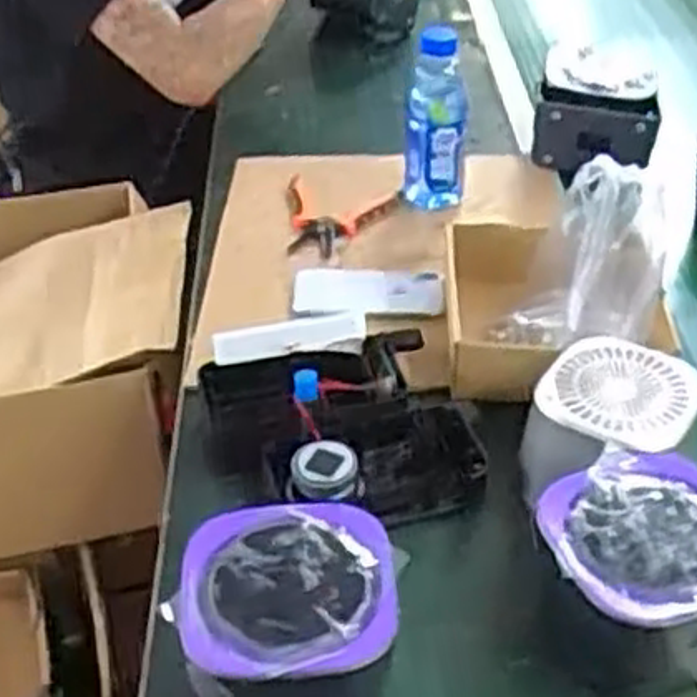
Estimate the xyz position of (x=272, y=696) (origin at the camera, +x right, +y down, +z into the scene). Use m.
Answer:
(-0.047, 0.219, 0.713)

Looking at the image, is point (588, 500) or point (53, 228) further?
point (53, 228)

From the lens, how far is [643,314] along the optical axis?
1.03m

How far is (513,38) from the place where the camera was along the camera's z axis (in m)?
1.97

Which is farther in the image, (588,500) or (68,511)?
(68,511)

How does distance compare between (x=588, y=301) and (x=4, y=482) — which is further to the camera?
(x=4, y=482)

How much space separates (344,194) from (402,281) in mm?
227

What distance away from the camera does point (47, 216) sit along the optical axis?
4.600ft

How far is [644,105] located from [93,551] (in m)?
0.85

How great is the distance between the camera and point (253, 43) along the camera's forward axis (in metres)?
1.40

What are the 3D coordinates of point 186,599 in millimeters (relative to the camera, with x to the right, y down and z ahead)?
(-105, 164, 736)

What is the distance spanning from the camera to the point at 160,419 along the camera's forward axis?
3.755 feet

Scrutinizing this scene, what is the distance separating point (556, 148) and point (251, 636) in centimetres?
85.3

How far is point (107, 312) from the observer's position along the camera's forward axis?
1.36m

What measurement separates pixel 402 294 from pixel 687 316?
15.17 inches

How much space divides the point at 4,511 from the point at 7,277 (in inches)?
13.74

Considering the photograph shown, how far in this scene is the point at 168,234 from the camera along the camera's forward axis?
4.457 ft

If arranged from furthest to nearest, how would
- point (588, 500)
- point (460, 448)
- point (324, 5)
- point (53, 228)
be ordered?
point (324, 5) > point (53, 228) > point (460, 448) > point (588, 500)

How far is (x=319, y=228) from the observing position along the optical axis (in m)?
1.27

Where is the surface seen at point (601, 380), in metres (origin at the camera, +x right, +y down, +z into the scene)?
(0.210, 0.027, 0.923)

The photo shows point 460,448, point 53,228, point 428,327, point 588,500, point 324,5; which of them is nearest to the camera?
point 588,500

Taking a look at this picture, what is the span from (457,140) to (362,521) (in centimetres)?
59.2

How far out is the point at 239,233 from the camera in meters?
1.37
